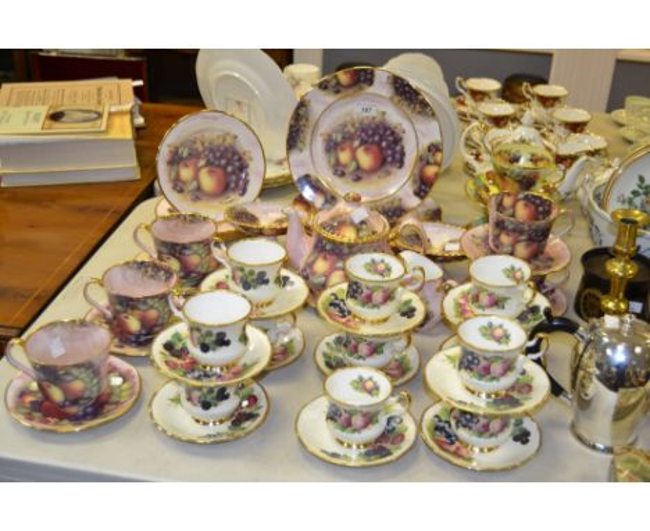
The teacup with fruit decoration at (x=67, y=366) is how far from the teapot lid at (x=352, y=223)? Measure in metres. I get 0.42 meters.
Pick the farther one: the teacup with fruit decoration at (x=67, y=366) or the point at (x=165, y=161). Looks like the point at (x=165, y=161).
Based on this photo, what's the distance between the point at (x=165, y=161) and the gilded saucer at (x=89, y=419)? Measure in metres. Approximately 0.49 meters.
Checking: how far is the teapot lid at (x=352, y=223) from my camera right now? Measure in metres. Estimated at 1.71 meters.
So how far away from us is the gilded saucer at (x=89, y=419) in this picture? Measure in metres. 1.52 meters.
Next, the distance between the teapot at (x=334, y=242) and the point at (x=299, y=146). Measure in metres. About 0.27 meters apart.
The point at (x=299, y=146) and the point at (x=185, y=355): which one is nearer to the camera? The point at (x=185, y=355), it seems.
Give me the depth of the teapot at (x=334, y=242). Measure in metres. The teapot at (x=334, y=242) sits about 1.68 meters away.
